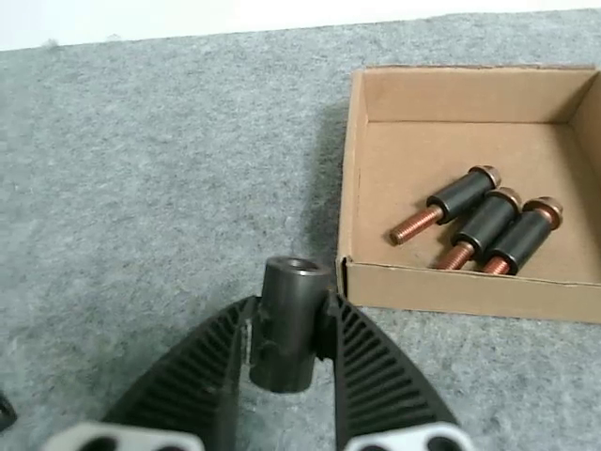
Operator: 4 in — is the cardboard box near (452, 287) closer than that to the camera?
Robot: No.
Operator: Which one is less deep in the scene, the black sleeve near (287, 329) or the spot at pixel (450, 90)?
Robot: black sleeve near (287, 329)
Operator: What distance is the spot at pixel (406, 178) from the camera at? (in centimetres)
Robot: 26.5
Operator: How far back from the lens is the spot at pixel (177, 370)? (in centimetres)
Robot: 8.8
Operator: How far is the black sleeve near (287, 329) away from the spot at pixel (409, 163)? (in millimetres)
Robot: 187
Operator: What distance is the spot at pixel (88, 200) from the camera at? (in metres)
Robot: 0.274
